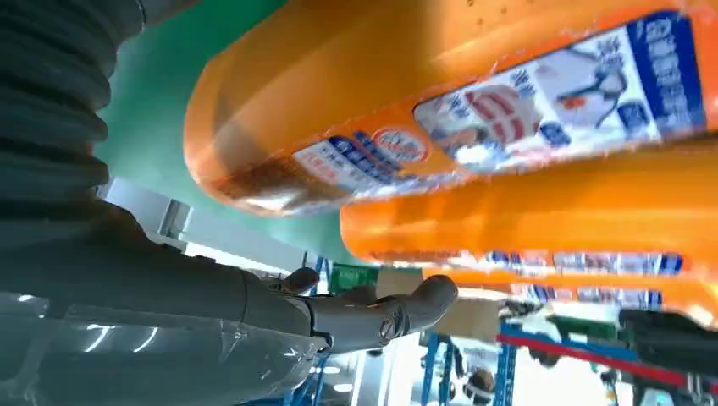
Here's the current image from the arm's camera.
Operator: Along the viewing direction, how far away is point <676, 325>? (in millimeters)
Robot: 540 mm
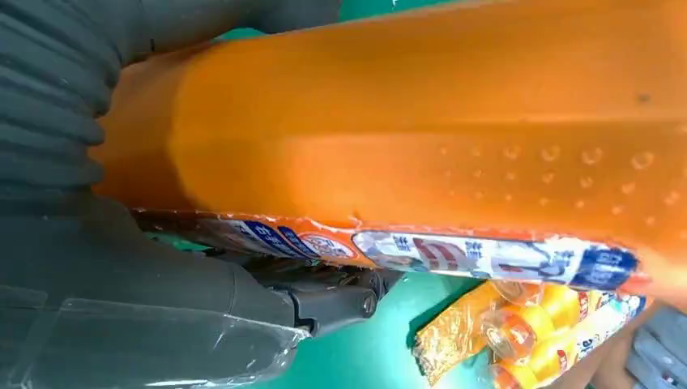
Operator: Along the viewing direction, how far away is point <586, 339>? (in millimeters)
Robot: 435 mm
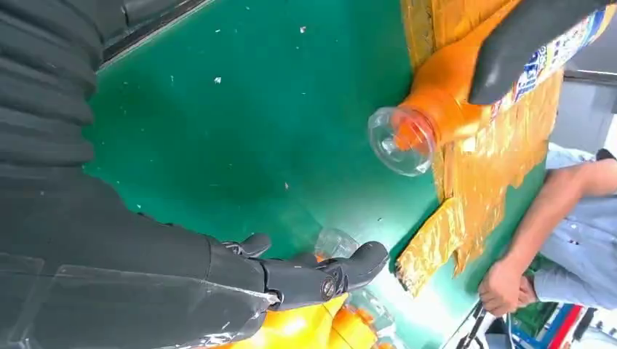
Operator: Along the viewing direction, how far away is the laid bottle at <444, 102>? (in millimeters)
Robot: 243 mm
